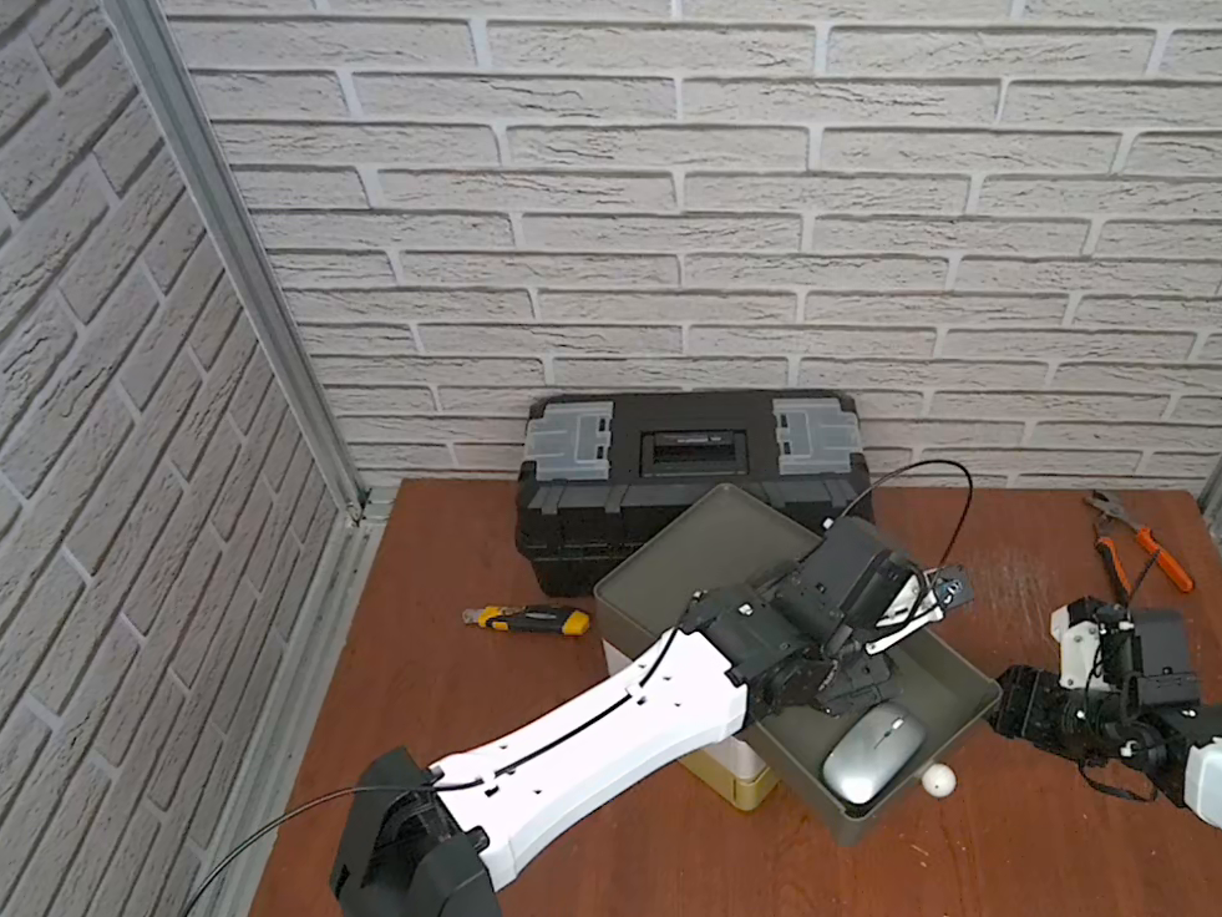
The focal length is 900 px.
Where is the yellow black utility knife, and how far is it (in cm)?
(497, 617), 108.5 cm
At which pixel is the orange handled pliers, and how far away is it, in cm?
(1106, 518), 120.7 cm
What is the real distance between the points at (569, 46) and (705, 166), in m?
0.17
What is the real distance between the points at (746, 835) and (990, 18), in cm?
80.7
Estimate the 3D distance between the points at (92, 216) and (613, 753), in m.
0.68
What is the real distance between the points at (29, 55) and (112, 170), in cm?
10.3
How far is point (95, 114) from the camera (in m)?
0.77
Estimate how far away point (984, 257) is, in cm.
100.1
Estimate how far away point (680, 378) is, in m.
1.13
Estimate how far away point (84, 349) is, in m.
0.75
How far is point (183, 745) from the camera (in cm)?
90.0
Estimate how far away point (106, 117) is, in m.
0.78
